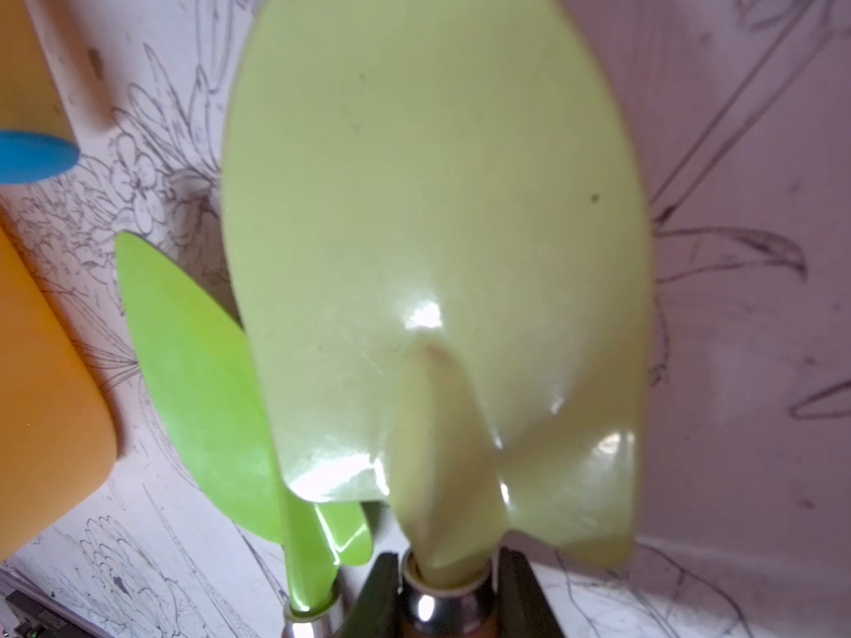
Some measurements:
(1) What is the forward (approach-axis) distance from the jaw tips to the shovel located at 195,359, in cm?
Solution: 2.9 cm ahead.
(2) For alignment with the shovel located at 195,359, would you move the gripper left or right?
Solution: Left, I think.
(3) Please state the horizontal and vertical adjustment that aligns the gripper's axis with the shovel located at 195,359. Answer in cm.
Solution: It's 6.4 cm to the left and 3.6 cm up in the gripper's frame.
